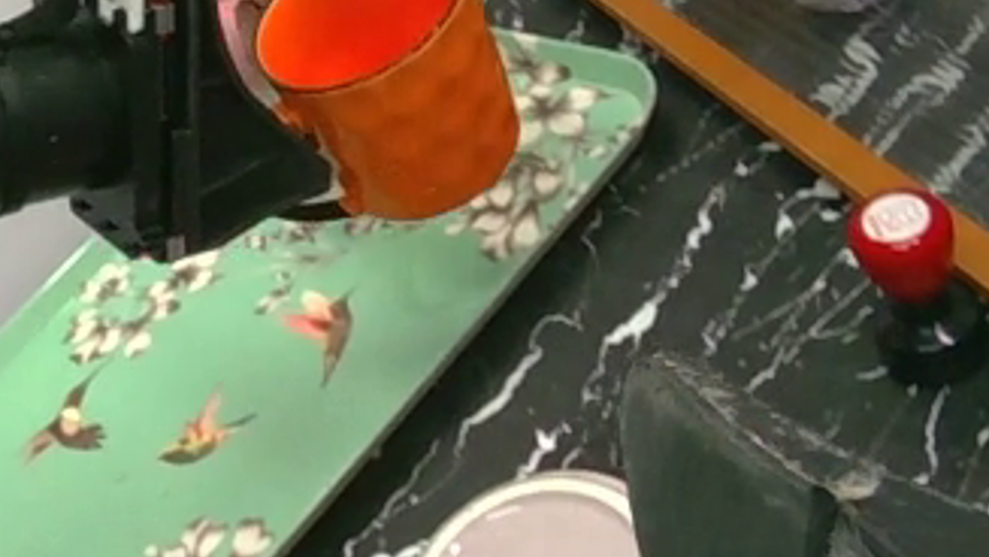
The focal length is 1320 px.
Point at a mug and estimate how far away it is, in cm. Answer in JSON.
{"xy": [385, 77], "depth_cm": 47.5}
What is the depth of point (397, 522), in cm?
58.4
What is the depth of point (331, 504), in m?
0.609
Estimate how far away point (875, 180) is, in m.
0.551
